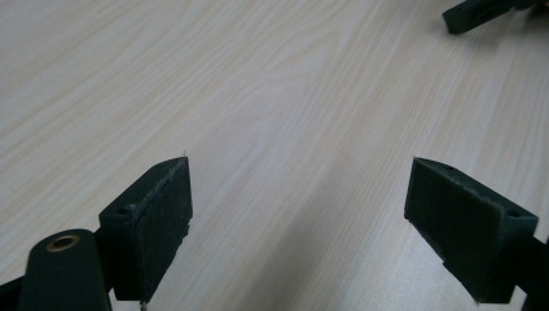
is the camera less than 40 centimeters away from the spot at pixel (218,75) Yes.
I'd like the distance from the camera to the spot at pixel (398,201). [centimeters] 16.5 centimeters.
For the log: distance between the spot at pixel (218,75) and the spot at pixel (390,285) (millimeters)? 175 millimeters.
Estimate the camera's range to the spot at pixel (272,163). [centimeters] 17.5 centimeters.
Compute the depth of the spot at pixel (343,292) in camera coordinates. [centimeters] 14.2 centimeters.
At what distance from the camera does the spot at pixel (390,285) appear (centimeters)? 14.4 centimeters.
